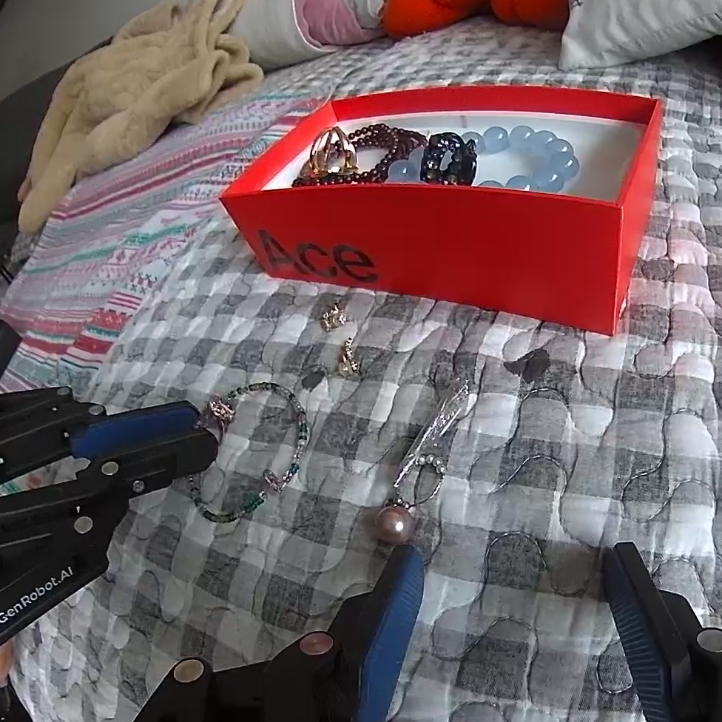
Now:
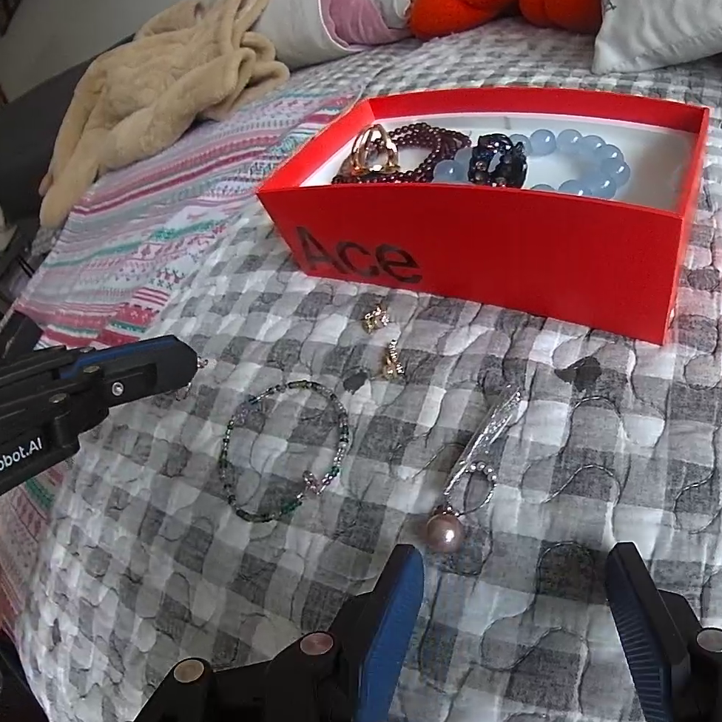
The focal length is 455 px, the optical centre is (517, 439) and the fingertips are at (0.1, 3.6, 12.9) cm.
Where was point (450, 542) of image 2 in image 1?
[400, 533]
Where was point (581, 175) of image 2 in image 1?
[531, 170]
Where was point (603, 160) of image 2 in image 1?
[553, 155]
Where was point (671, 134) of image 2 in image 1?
[623, 127]
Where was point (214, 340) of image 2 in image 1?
[182, 343]
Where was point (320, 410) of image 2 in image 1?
[280, 408]
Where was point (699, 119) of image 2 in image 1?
[650, 111]
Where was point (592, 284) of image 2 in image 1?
[542, 277]
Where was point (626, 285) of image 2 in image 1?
[575, 277]
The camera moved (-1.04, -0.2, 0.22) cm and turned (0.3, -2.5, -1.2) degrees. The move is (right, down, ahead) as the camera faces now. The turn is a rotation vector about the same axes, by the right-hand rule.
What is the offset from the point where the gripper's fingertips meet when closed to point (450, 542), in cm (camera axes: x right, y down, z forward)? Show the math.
Match in image 1: (400, 533)
Lens distortion: too large to triangulate
Depth by eye ≈ 13.2 cm
Right of the camera = (x − centre x) × depth / focal length = (450 − 517) × 13.2 / 455 = -1.9 cm
Down from the camera = (y − centre y) × depth / focal length = (542 − 439) × 13.2 / 455 = 3.0 cm
Offset = (right, down, depth) − fingertips = (-1.9, 3.0, 13.2) − (0.1, 3.6, 12.9) = (-2.0, -0.6, 0.3) cm
If I closed now, would that point be between the fingertips? maybe
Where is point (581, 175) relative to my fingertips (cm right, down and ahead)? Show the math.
Match in image 1: (531, 170)
Lens distortion: too large to triangulate
Depth by eye ≈ 15.4 cm
Right of the camera ≈ 2.5 cm
Down from the camera ≈ -10.2 cm
Offset = (right, down, depth) − fingertips = (2.5, -10.2, 15.4) − (0.1, 3.6, 12.9) = (2.4, -13.8, 2.5) cm
If I closed now, would that point be between the fingertips? no
